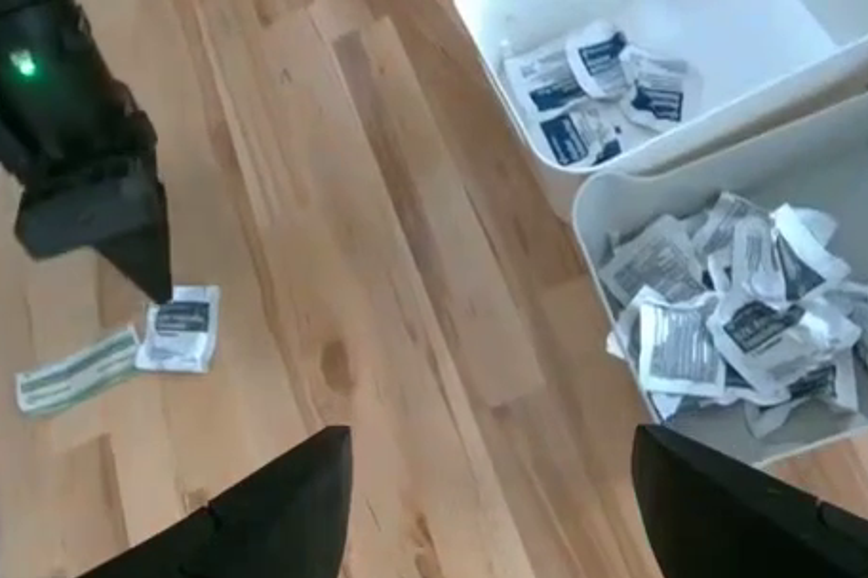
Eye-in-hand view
Operator: How deep is the green-and-white strip packet relative to the fingertips, in the gripper's pointing direction in centimeters?
Robot: 26.8 centimetres
Operator: Please report the left/right offset of the green-and-white strip packet from the gripper. Use centimeters.
Robot: 26.3 centimetres left
